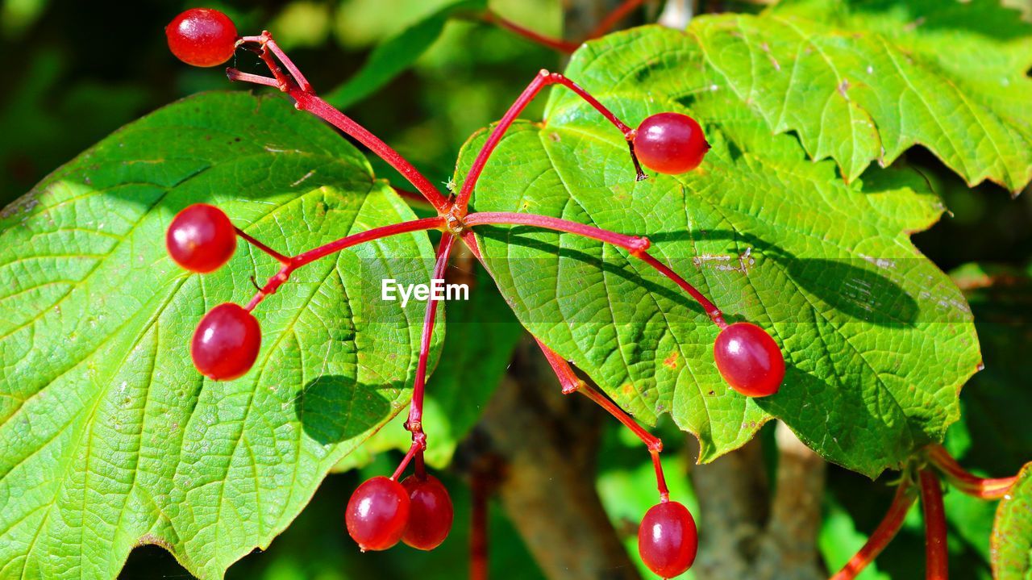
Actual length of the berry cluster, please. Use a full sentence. The maximum extent of the berry cluster is roughly 8.4 cm.
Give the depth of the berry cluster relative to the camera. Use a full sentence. From the lens, the berry cluster is about 17.4 cm away.
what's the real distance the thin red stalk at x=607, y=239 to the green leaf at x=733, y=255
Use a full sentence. Between the thin red stalk at x=607, y=239 and the green leaf at x=733, y=255, the distance is 2.3 cm.
